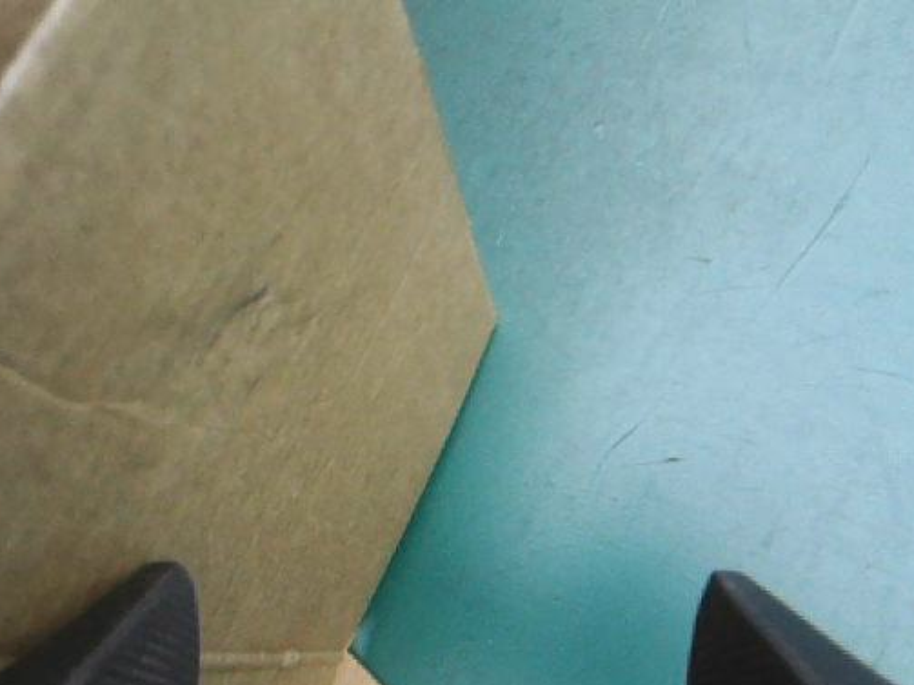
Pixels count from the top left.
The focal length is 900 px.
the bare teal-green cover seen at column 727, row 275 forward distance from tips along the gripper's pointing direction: 13.7 cm
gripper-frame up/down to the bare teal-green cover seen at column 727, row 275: 1.7 cm up
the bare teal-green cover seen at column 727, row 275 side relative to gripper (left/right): right
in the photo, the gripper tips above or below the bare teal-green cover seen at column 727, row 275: below
